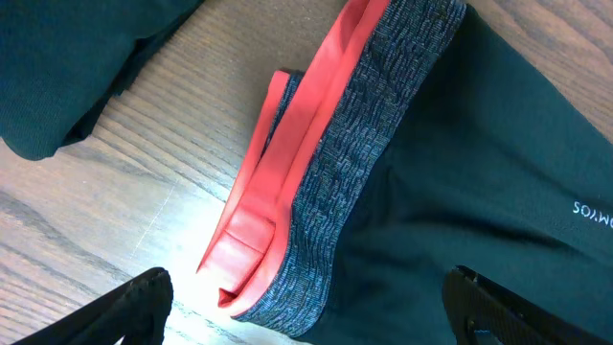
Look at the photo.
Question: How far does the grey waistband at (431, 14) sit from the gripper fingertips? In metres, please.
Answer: 0.160m

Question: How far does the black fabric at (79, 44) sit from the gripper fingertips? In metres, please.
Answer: 0.152m

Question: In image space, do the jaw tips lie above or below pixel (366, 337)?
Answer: above

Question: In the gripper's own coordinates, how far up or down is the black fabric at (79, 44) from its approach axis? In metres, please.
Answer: up by 0.063m

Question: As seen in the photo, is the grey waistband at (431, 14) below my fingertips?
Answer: no

